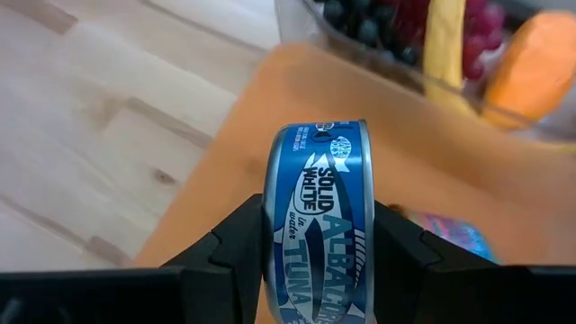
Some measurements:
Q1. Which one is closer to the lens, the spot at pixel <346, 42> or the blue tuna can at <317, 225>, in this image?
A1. the blue tuna can at <317, 225>

